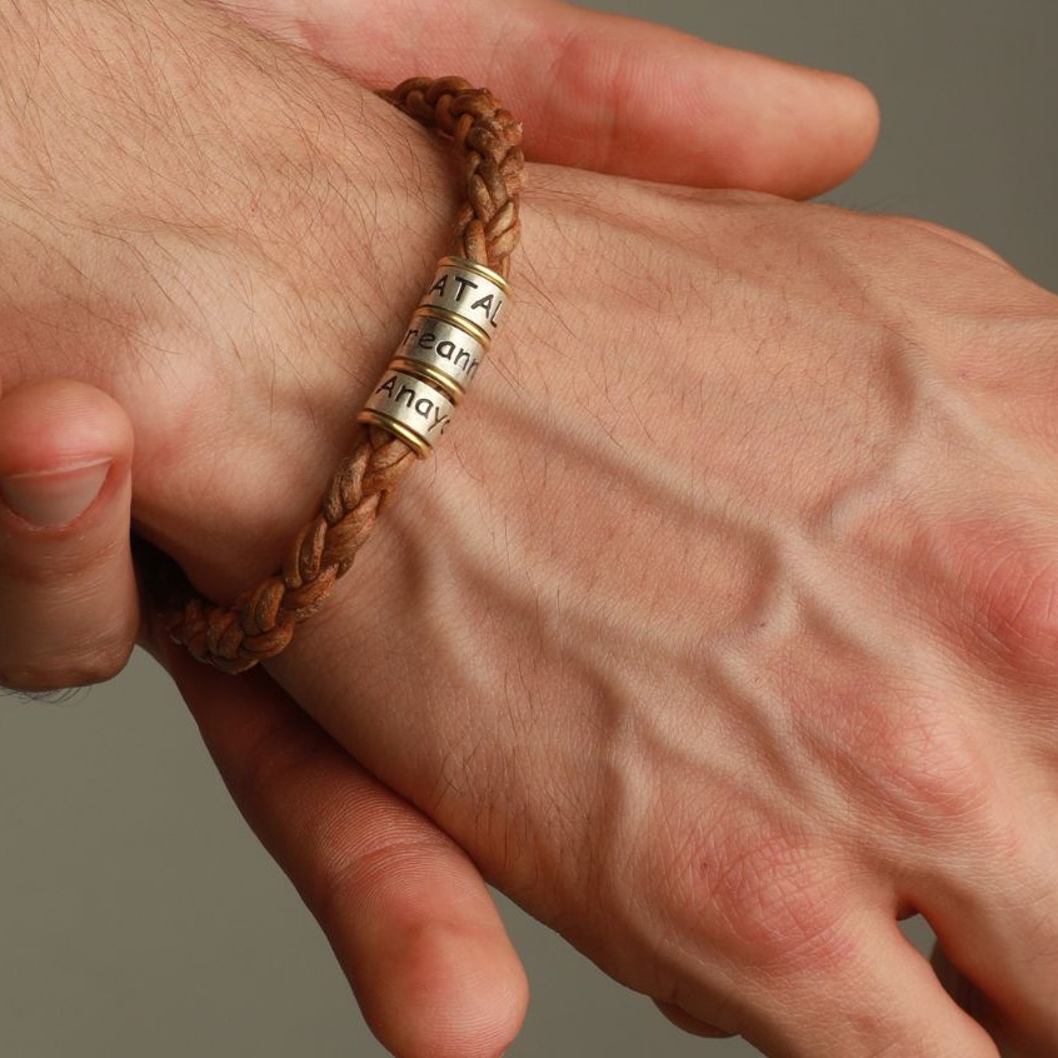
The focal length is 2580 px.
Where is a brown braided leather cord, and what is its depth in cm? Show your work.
Position in the image: (373, 443)
Endpoints: (243, 669), (502, 110)
Span in pixels = sqrt((502 - 243)**2 + (669 - 110)**2) = 616 px
True span ~ 6.8 cm
Distance from the camera = focal length * true span / span in pixels = 2580 * 6.8 / 616 = 28.5 cm
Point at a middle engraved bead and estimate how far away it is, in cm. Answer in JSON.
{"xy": [440, 350], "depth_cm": 28.0}
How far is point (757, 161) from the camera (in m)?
0.343
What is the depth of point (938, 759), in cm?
28.5
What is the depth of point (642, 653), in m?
0.289
